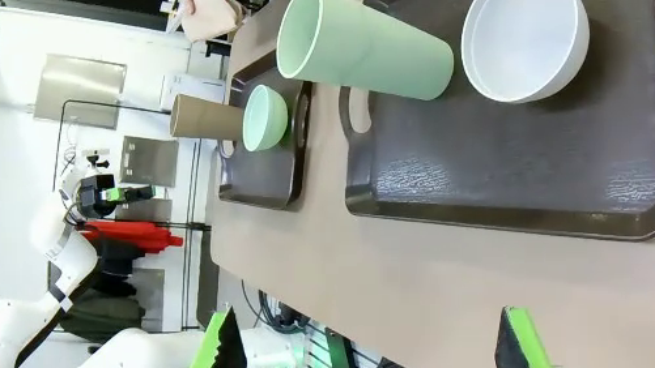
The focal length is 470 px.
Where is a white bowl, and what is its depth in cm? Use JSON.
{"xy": [527, 24], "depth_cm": 37.1}
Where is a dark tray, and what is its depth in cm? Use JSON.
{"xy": [582, 161], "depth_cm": 33.6}
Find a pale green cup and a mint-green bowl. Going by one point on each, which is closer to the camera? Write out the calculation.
Pale green cup: at (335, 39), depth ≈ 37.5 cm
Mint-green bowl: at (266, 114), depth ≈ 80.6 cm
Compare the depths: 37.5 < 80.6
Closer: pale green cup
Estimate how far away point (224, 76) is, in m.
4.530
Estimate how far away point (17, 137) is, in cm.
361.4
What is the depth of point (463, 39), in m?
0.379
